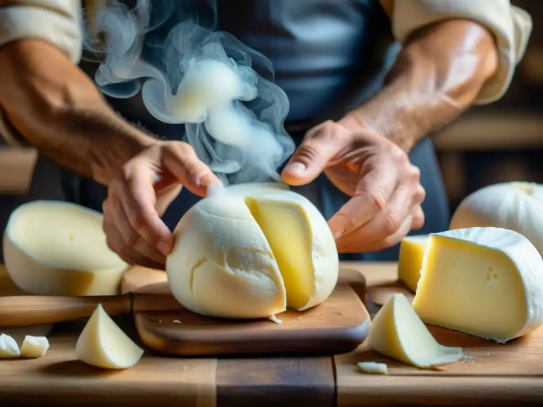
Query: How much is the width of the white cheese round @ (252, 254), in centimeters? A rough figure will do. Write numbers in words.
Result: Fourteen centimetres.
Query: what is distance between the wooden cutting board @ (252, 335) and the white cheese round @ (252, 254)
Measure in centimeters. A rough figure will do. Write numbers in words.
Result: Seven centimetres.
